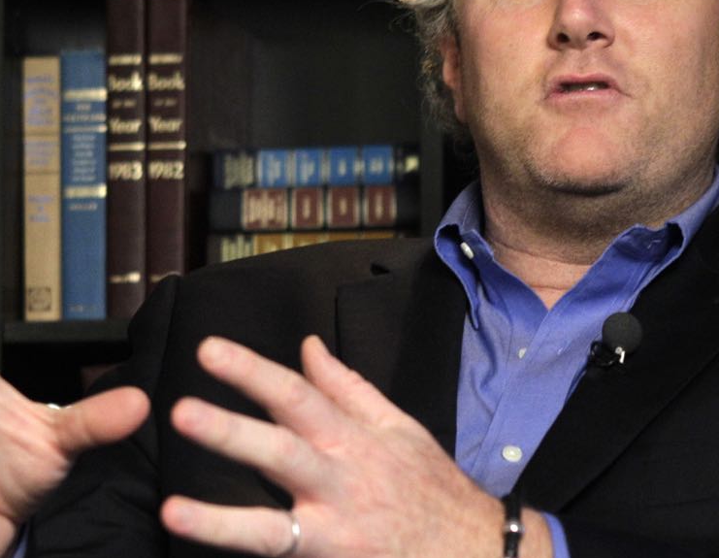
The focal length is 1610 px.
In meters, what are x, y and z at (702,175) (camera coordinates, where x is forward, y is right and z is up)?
(1.77, 0.38, 0.11)

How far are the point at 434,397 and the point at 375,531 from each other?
1.88 ft

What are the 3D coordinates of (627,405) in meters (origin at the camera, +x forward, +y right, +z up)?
(1.44, 0.24, -0.11)

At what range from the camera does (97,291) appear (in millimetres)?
2215

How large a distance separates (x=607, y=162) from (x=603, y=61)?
110mm

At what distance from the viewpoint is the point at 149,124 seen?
2174 millimetres

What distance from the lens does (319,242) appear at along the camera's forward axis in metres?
2.06

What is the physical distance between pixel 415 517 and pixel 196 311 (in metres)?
0.78

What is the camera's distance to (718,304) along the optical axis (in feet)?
5.07

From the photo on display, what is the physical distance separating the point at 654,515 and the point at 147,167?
1.01 m

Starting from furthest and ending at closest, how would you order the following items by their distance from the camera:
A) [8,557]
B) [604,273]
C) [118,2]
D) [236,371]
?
[118,2]
[604,273]
[8,557]
[236,371]

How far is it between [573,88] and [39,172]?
2.82 feet

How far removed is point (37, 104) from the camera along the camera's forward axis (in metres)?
2.23

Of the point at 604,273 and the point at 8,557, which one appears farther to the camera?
the point at 604,273

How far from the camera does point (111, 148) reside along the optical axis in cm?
219

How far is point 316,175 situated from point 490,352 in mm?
623

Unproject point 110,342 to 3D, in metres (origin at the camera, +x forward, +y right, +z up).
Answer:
(2.20, -0.34, -0.09)

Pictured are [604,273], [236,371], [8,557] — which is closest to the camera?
[236,371]

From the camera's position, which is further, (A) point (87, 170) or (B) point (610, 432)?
(A) point (87, 170)

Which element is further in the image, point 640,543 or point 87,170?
point 87,170

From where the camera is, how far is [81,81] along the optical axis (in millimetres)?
2223

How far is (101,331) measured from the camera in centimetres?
217

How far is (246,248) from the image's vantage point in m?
2.19
